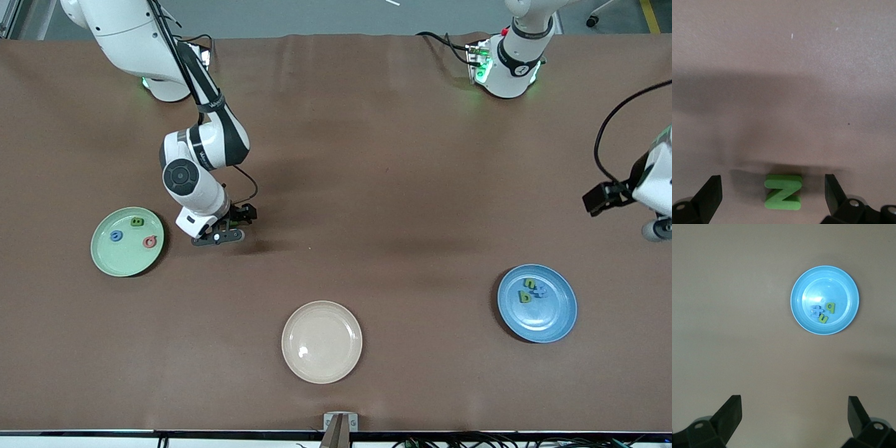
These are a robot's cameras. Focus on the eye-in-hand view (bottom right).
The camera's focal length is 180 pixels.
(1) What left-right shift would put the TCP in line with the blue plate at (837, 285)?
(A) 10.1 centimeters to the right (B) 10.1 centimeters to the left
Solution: A
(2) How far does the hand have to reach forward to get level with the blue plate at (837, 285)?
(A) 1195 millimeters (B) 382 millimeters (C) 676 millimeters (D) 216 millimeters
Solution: B
